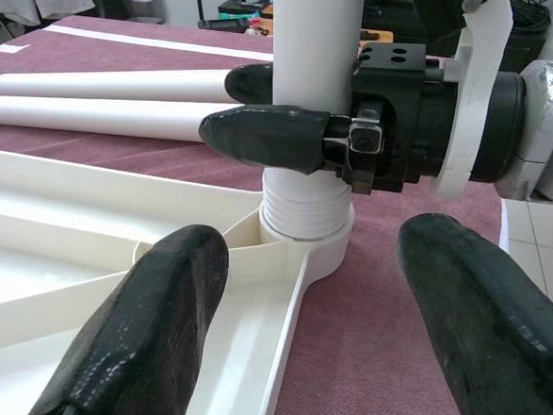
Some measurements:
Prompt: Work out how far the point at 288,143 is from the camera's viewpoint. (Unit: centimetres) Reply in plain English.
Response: From the lens, the point at 288,143 is about 13.9 cm away.

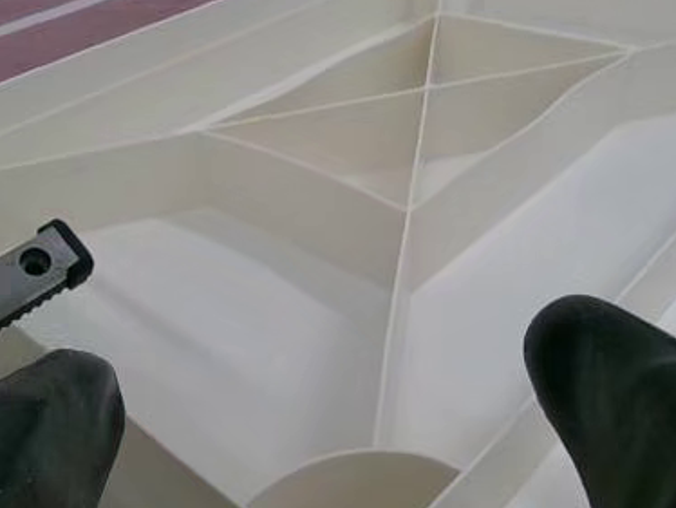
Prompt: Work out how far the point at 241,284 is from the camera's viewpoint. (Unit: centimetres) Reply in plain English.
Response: From the lens, the point at 241,284 is about 22.7 cm away.

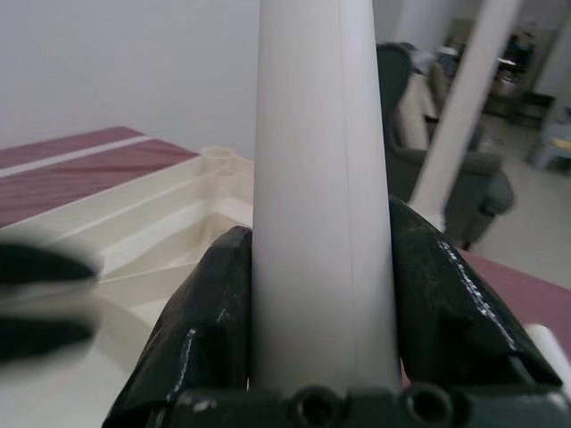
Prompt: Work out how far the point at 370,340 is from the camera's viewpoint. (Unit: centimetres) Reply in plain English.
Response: From the lens, the point at 370,340 is about 6.7 cm away.

